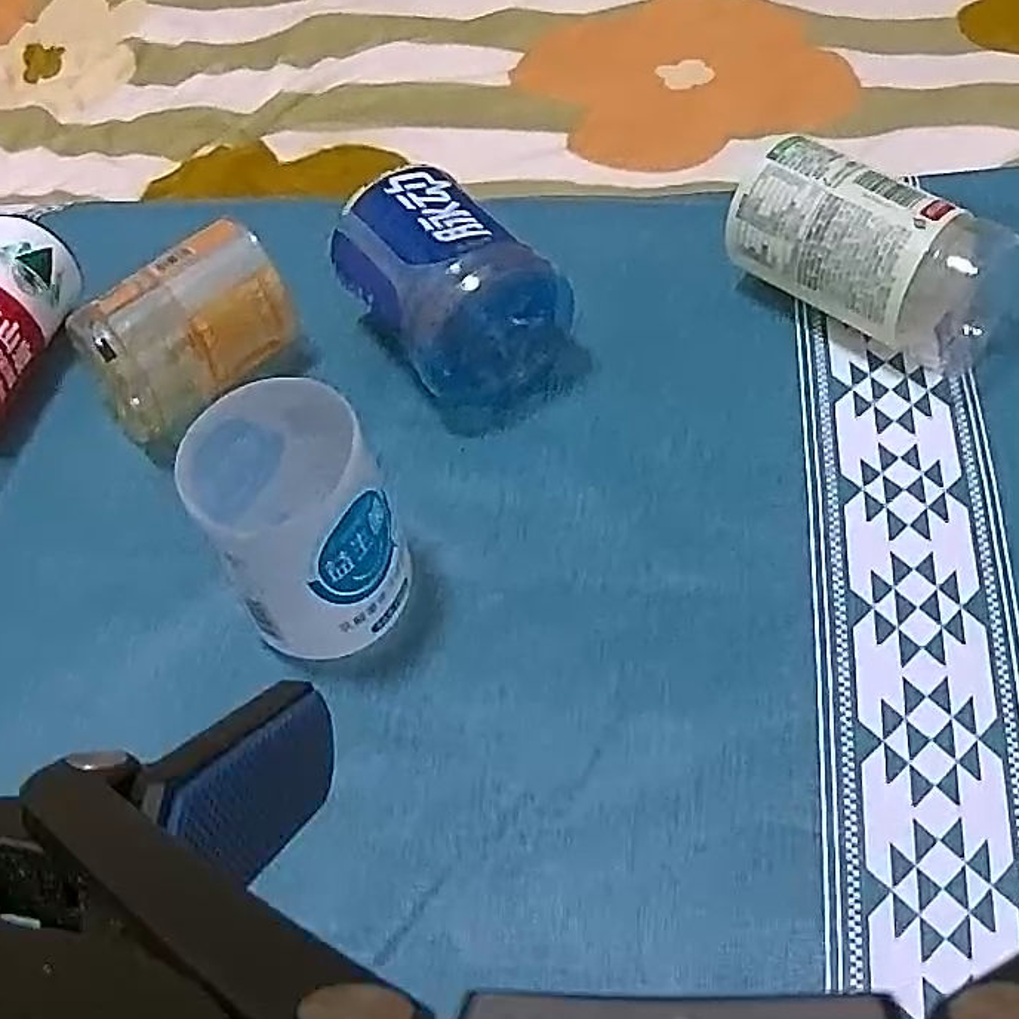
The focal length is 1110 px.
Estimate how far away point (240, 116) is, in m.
0.888
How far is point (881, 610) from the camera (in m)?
0.362
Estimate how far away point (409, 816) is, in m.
0.312
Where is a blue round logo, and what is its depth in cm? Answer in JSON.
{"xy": [359, 553], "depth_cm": 31.4}
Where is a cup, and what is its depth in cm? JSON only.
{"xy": [276, 473], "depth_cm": 32.8}
